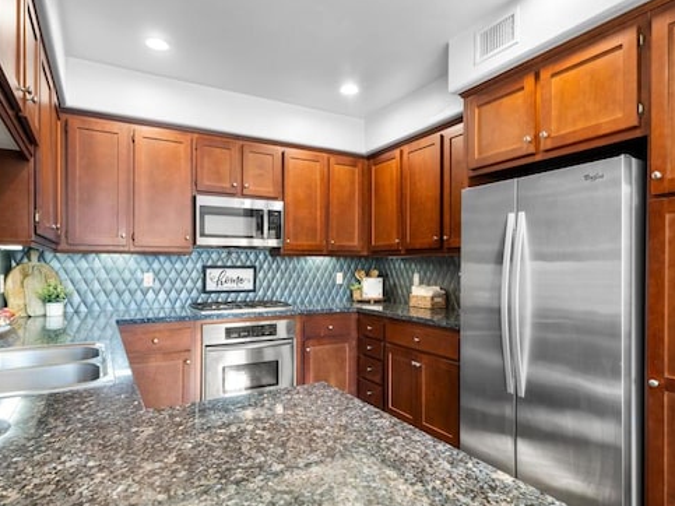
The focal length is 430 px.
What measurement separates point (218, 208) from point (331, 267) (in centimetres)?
131

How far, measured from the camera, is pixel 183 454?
81 centimetres

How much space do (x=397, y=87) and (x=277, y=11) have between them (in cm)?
125

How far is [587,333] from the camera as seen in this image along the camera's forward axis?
1.81m

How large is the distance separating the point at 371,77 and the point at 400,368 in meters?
2.10

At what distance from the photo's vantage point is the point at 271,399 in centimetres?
117

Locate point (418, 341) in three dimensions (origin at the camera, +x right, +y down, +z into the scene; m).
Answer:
(0.55, 0.61, 2.92)

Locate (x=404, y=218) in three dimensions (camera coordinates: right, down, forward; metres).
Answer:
(0.54, -0.27, 3.50)

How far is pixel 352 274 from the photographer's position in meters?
4.32

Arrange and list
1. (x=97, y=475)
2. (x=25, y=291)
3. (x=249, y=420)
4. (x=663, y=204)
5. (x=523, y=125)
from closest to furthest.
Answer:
(x=97, y=475) → (x=249, y=420) → (x=663, y=204) → (x=523, y=125) → (x=25, y=291)

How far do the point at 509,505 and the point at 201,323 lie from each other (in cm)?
269

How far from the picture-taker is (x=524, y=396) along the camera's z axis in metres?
2.05

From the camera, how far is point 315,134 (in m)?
3.78

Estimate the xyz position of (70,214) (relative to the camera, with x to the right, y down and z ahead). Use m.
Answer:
(-1.81, -0.26, 2.92)

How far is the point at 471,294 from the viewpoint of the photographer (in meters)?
2.36

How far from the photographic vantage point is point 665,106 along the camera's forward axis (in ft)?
5.59

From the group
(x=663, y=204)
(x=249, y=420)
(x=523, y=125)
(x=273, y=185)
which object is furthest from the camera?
(x=273, y=185)

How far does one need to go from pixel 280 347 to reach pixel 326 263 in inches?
44.8

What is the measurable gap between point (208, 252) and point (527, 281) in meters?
2.56

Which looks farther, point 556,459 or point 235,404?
point 556,459

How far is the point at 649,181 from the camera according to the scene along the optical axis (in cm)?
174

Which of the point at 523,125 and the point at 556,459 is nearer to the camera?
the point at 556,459

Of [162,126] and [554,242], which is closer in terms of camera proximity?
[554,242]
